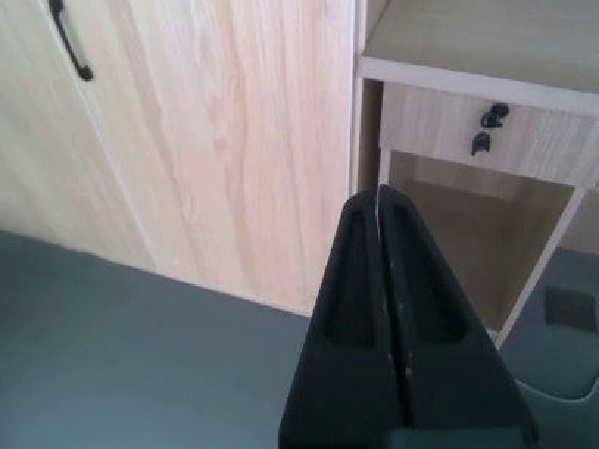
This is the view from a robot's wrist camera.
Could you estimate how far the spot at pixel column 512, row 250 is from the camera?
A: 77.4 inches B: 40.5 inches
B
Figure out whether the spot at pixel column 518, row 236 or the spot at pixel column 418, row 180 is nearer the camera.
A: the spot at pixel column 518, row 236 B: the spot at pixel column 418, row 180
A
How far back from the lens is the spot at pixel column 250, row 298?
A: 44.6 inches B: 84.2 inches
A
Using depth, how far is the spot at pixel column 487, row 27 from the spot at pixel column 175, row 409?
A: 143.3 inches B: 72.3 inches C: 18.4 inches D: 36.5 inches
D
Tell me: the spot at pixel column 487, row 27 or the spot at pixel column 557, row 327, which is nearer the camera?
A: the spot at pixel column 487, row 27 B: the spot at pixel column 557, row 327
A
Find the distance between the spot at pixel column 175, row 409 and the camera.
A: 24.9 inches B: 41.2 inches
B
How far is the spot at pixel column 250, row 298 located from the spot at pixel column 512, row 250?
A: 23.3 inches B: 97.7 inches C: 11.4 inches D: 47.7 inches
A
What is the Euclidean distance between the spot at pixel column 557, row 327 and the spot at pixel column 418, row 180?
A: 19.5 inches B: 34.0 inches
A
